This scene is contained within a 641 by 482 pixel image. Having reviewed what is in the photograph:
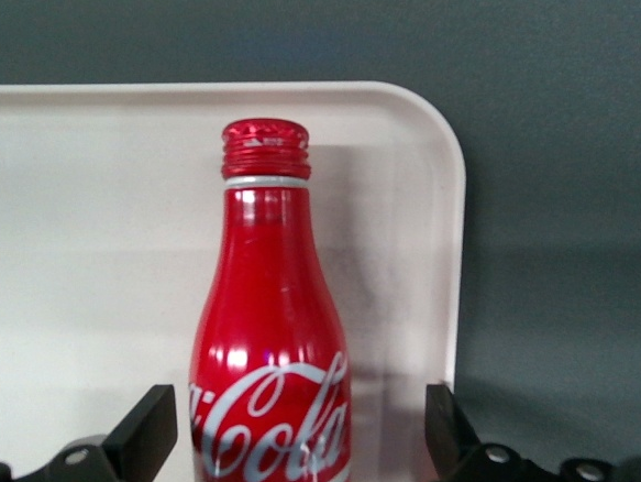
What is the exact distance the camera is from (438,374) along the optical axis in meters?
0.167

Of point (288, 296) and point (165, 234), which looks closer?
point (288, 296)

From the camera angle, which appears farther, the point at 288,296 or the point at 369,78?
the point at 369,78

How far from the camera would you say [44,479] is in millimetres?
91

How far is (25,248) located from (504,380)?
0.215m

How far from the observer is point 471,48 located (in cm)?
16.7

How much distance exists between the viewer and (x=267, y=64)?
0.177 meters

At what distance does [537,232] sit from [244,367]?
12.1 centimetres

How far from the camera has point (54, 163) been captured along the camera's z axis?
7.45 inches

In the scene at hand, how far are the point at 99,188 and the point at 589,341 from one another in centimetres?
21.3

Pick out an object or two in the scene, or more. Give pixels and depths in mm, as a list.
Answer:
- tray (98, 259): 187 mm
- bottle (272, 346): 124 mm

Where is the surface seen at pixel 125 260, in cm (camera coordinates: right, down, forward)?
(-8.5, 0.8, 18.5)

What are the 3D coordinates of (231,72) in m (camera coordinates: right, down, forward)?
(-0.037, -0.071, 0.179)

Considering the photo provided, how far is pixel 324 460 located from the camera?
0.128 m

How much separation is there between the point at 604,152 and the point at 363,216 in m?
0.095

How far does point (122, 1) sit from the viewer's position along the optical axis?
18.5 cm

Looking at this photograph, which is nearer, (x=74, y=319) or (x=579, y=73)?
(x=579, y=73)

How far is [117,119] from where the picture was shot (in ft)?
0.606
